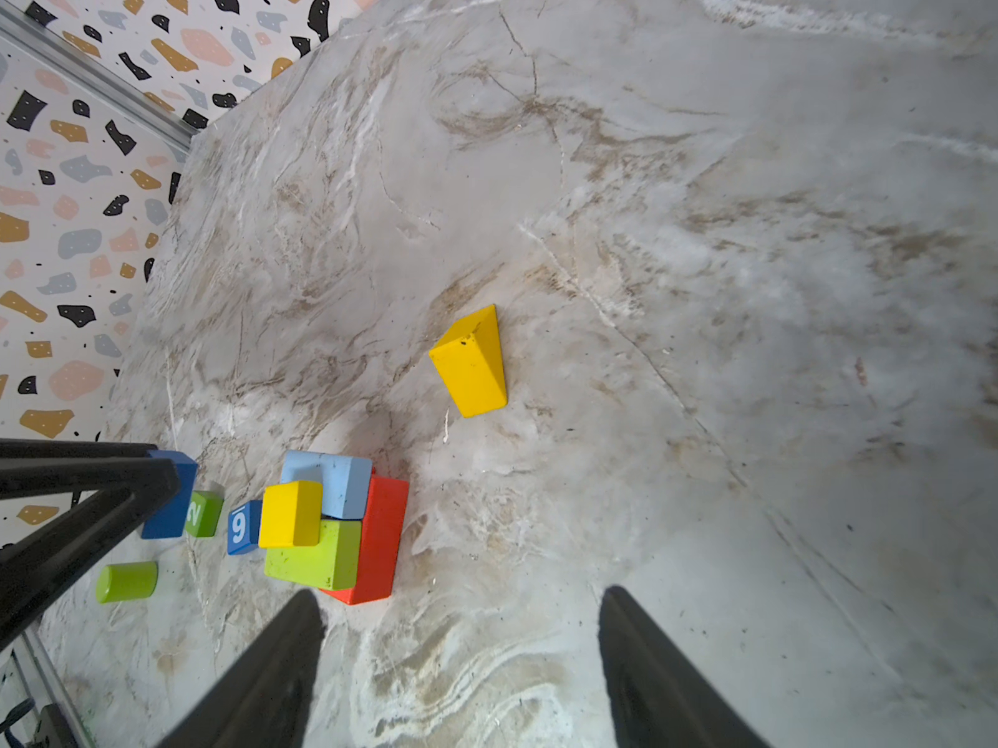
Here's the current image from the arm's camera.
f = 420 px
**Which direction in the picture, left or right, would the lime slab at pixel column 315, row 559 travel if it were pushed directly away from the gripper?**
left

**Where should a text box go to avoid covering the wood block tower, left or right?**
right

